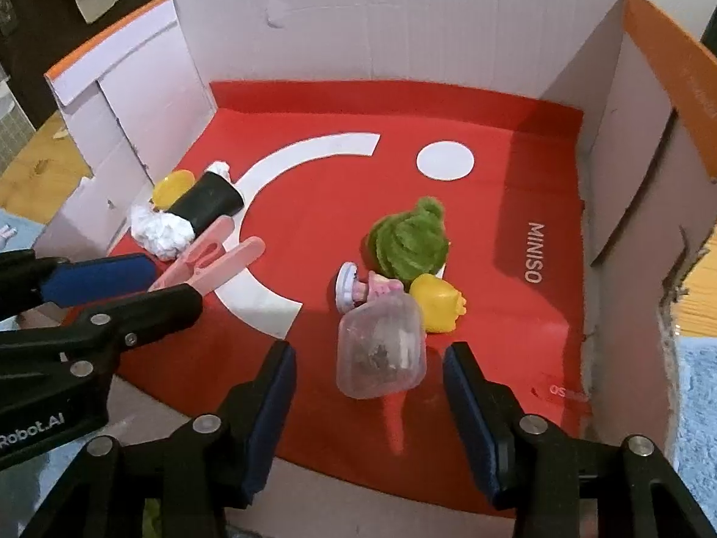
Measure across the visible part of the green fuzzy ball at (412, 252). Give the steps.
Physical span: about 2.7 cm
Endpoints: (393, 214), (424, 274)
Span in pixels = sqrt((424 - 393)^2 + (274 - 214)^2) = 68 px
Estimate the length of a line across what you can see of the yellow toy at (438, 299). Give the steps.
Physical span: about 2.3 cm
Endpoints: (428, 274), (452, 331)
Span in pixels = sqrt((452 - 428)^2 + (331 - 274)^2) = 62 px
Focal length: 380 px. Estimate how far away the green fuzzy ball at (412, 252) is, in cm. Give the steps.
Depth = focal length * physical span / span in pixels = 380 * 2.7 / 68 = 15.1 cm
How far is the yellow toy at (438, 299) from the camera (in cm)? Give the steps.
Depth = focal length * physical span / span in pixels = 380 * 2.3 / 62 = 14.1 cm
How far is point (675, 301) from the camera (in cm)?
8.6
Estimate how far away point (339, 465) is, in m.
0.12
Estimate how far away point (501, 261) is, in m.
0.16
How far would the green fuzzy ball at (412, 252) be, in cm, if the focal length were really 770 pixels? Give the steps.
Depth = focal length * physical span / span in pixels = 770 * 2.7 / 68 = 30.6 cm
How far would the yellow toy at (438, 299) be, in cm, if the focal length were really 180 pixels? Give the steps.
Depth = focal length * physical span / span in pixels = 180 * 2.3 / 62 = 6.7 cm
